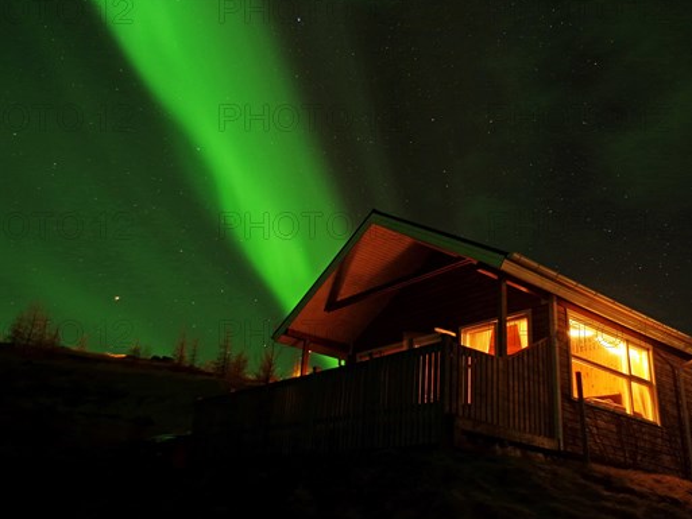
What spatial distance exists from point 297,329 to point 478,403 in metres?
8.76

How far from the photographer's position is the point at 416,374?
10885 mm

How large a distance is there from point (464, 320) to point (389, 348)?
312 centimetres

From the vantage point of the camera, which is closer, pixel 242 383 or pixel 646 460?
pixel 646 460

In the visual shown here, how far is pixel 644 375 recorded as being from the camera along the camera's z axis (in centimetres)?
1591

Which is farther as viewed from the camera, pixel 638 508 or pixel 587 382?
pixel 587 382

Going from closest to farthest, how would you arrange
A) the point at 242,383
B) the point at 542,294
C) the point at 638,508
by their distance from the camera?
the point at 638,508, the point at 542,294, the point at 242,383

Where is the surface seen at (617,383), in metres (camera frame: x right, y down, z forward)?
(6.49, 2.97, 16.21)

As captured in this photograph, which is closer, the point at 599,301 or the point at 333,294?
the point at 599,301

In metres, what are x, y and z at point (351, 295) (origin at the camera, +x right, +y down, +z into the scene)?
(0.14, 0.96, 17.82)

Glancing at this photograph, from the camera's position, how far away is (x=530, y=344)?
529 inches

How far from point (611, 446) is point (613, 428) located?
0.40 meters

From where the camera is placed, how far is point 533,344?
12.8 metres

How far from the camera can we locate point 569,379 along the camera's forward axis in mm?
13547

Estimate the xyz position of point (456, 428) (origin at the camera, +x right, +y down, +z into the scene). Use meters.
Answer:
(1.68, 2.57, 10.32)

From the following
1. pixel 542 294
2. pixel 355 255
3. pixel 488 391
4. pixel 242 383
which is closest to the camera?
pixel 488 391

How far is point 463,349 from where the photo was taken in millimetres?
10889

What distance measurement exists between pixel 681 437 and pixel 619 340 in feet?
8.92

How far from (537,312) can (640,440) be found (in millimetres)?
3743

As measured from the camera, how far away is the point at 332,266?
55.5 feet

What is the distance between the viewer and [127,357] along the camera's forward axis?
77.3 meters

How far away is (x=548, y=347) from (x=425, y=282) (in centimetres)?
459

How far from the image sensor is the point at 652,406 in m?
15.6
